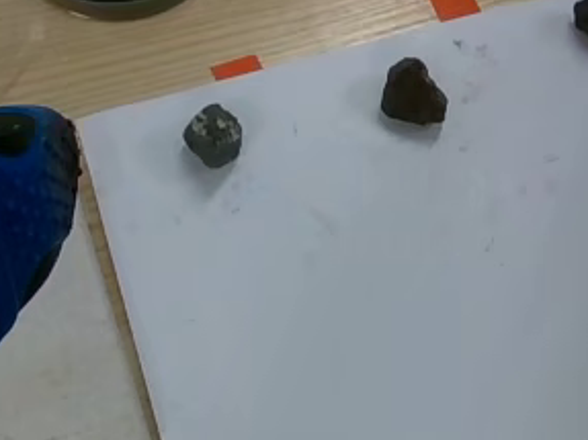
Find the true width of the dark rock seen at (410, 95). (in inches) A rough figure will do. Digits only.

1

